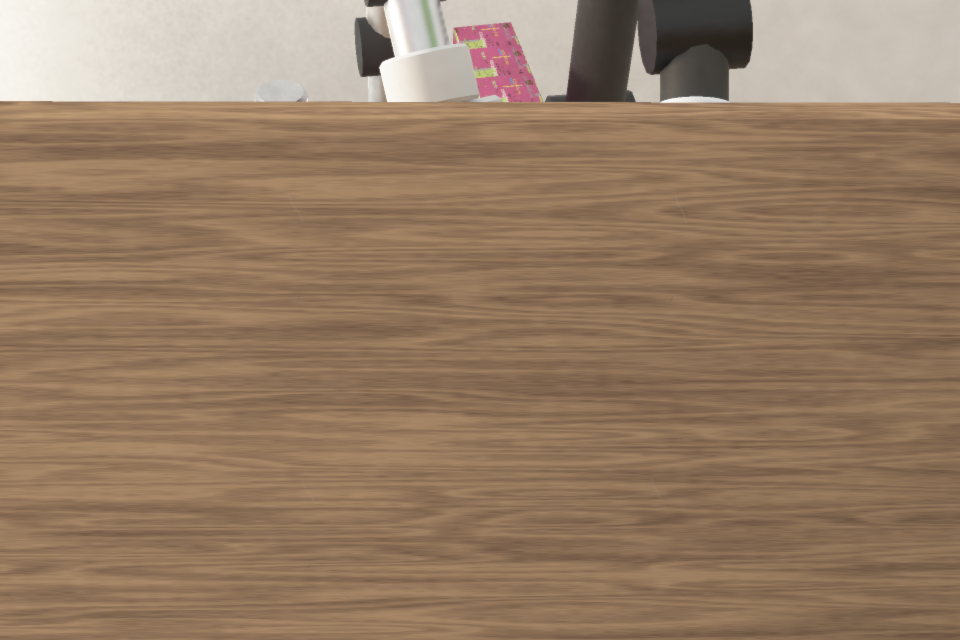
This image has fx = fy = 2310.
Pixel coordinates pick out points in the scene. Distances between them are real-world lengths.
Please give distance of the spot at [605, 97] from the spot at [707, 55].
0.30 m.
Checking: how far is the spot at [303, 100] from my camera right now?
2.29 m.
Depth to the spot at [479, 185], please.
1.55 m.
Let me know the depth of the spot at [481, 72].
2.19 m.
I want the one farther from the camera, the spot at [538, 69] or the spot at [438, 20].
The spot at [538, 69].
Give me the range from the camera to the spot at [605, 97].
2.23 m.
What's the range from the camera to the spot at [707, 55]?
1.94 m.
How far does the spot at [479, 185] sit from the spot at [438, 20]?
0.31 m.
